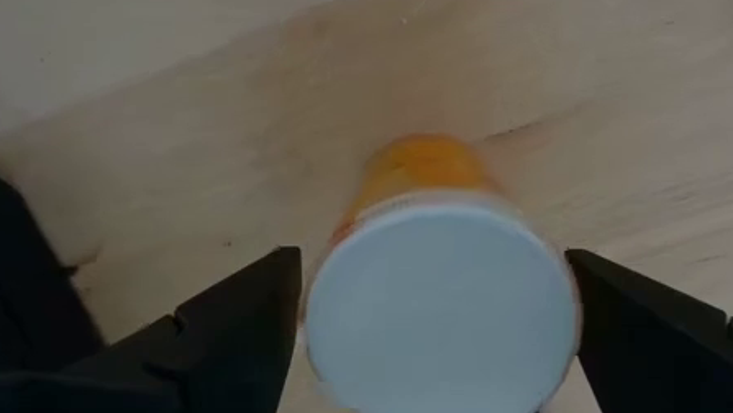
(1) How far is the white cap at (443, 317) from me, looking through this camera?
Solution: 3.0 in.
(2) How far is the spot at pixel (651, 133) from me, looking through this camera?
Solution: 5.3 in.
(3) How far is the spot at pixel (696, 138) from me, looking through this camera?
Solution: 5.3 in.
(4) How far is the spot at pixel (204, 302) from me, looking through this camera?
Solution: 3.1 in.
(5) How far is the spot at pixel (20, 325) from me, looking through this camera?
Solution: 5.7 in.
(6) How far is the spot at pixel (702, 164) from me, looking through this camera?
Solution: 5.4 in.
